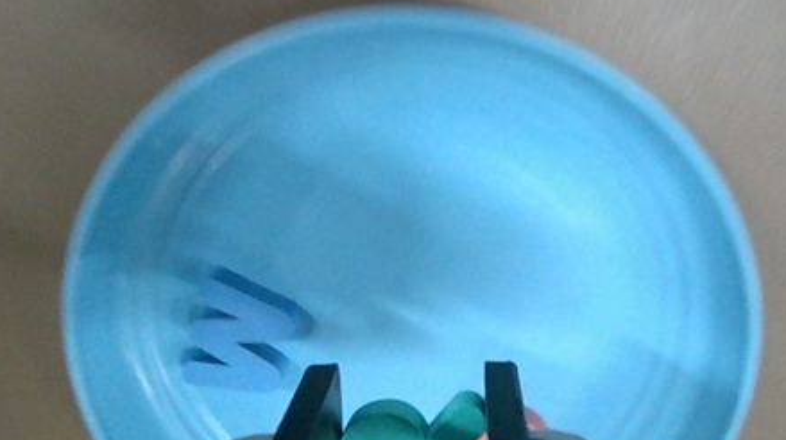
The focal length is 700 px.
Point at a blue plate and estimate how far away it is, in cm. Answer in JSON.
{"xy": [423, 192], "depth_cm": 20.5}
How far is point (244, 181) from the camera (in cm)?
20.3
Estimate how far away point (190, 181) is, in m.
0.199
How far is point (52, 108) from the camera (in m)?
0.201
